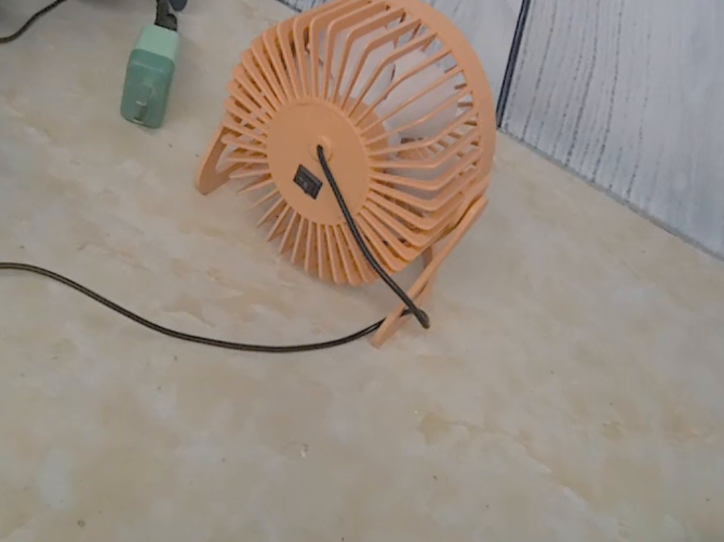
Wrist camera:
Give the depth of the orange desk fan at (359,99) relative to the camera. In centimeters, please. About 33.4cm from the camera.
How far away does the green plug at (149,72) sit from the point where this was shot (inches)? Looks like 16.4in.
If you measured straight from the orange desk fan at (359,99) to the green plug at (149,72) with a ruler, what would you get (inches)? 5.6in or so.
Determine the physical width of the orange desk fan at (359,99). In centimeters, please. I'd say 13.6cm.
